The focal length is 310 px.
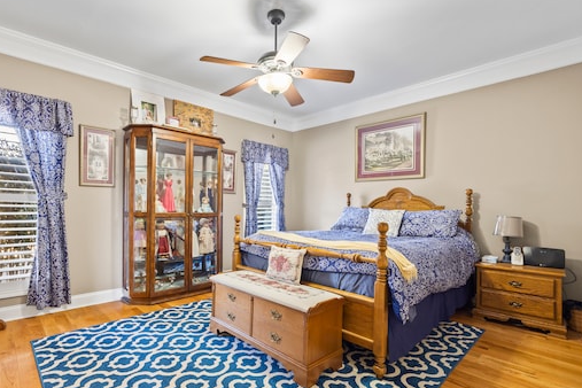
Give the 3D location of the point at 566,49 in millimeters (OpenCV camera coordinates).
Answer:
(2779, -1453, 3542)

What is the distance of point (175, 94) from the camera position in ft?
14.1

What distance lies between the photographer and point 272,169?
5.62 metres

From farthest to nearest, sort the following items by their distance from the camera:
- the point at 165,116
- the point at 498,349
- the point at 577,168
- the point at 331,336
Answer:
the point at 165,116 → the point at 577,168 → the point at 498,349 → the point at 331,336

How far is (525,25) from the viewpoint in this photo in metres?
3.17

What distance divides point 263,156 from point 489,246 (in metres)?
3.42

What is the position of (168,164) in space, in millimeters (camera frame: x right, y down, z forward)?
(-1578, -368, 3902)

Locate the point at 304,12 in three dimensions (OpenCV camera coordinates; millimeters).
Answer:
(102, -1544, 2781)

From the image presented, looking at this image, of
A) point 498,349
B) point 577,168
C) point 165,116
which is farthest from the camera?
point 165,116

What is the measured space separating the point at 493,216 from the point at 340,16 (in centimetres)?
286

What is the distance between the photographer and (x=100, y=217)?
357 cm

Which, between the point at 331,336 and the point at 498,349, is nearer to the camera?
the point at 331,336

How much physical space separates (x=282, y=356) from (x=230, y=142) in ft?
11.7

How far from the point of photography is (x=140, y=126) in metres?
3.66

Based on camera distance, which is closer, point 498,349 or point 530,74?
point 498,349

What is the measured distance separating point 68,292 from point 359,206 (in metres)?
4.06

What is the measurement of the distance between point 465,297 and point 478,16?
276 cm

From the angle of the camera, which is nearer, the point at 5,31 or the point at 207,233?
the point at 5,31

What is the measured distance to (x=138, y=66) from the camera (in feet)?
12.2

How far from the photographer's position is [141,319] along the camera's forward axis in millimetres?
3052

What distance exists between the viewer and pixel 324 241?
2.93 meters

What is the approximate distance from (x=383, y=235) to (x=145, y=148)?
9.78 feet

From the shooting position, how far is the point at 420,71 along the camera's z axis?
4.07 m
